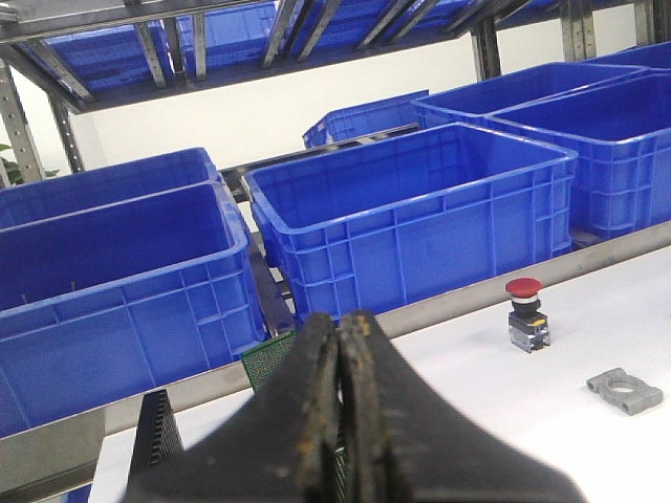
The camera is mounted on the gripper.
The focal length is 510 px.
Depth-wise, which is further back, the surface at (516, 125) or the surface at (619, 215)? Format: JSON
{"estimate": "surface at (516, 125)"}
Kindly provide the distance between the surface at (619, 215) and the surface at (44, 259). Give it in inches. Format: JSON
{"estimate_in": 35.1}
Between the surface at (622, 104) and the surface at (44, 259), which is at greater depth? Format: JSON
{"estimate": "surface at (622, 104)"}
